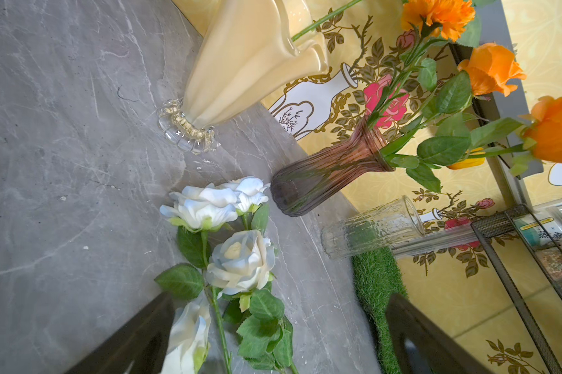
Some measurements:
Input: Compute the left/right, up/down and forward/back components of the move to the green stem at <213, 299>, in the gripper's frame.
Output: 7.7 cm to the left, then 15.3 cm down, then 11.4 cm forward
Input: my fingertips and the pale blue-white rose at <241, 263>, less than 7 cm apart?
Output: No
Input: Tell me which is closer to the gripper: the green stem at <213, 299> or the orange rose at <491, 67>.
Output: The green stem
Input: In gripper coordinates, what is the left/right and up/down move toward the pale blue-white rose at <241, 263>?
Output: 3.7 cm to the left, then 8.9 cm down
